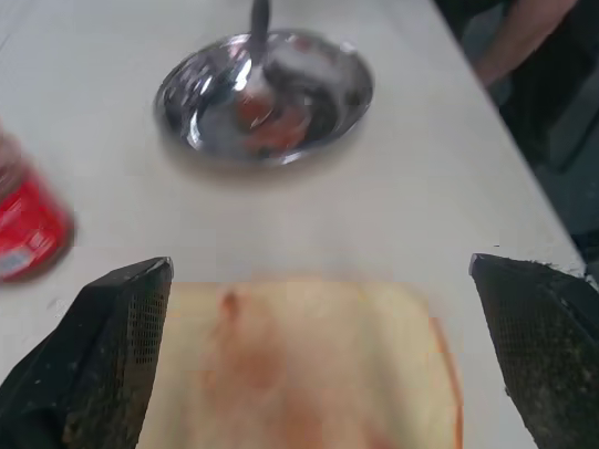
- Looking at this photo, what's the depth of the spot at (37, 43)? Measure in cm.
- roughly 40.4 cm
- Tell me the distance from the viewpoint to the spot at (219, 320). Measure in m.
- roughly 0.192 m
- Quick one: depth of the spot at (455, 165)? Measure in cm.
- roughly 25.8 cm
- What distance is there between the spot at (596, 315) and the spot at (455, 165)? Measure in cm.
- roughly 20.2 cm
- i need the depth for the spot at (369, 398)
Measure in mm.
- roughly 167 mm
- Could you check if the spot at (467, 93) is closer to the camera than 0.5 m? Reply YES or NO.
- YES
